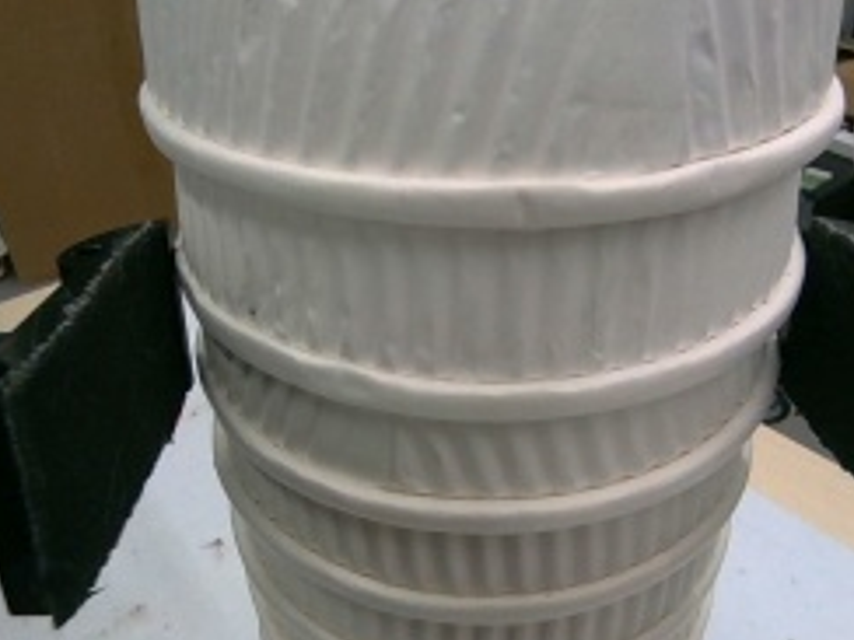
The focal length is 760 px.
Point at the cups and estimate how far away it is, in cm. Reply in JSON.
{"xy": [488, 236], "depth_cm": 5.7}
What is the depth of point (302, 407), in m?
0.071
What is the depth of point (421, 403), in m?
0.064
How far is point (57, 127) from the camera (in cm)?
180.3
